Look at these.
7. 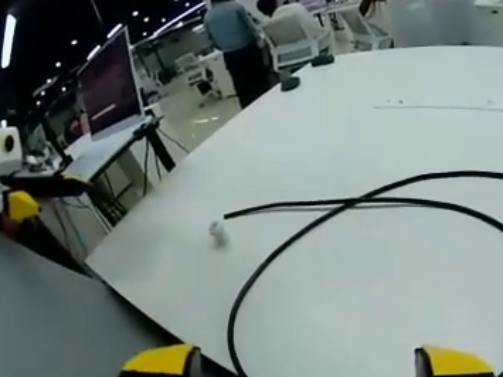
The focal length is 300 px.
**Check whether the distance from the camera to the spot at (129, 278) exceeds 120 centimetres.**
No

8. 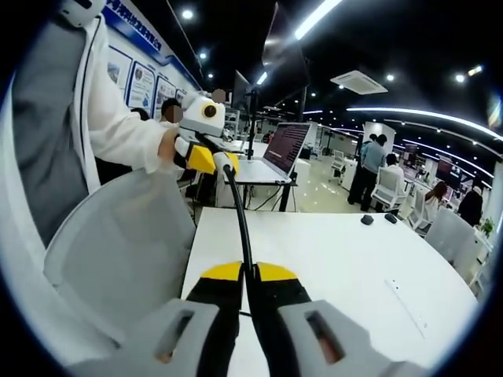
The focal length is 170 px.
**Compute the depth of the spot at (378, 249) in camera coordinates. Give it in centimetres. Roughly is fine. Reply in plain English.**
The spot at (378, 249) sits 49 centimetres from the camera.

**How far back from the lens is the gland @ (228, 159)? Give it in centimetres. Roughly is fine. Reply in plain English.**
The gland @ (228, 159) lies at roughly 20 centimetres from the camera.

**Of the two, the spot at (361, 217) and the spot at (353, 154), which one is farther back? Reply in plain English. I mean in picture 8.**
In terms of distance to the camera, between the spot at (361, 217) and the spot at (353, 154) the larger belongs to the spot at (353, 154).

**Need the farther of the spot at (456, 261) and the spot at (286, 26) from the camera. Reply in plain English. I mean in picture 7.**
For the spot at (456, 261) versus the spot at (286, 26), the deeper object is the spot at (286, 26).

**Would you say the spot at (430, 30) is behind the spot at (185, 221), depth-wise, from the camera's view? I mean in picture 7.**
Yes

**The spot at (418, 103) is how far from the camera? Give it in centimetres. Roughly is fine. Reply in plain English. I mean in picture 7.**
From where the picture was taken, the spot at (418, 103) is about 55 centimetres away.

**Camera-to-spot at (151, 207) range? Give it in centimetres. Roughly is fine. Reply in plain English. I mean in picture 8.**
The distance from the camera to the spot at (151, 207) comes out to 34 centimetres.

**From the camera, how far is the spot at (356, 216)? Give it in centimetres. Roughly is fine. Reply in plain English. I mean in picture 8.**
Along the camera's viewing axis, the spot at (356, 216) is 77 centimetres out.

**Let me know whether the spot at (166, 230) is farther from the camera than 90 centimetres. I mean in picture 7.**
No

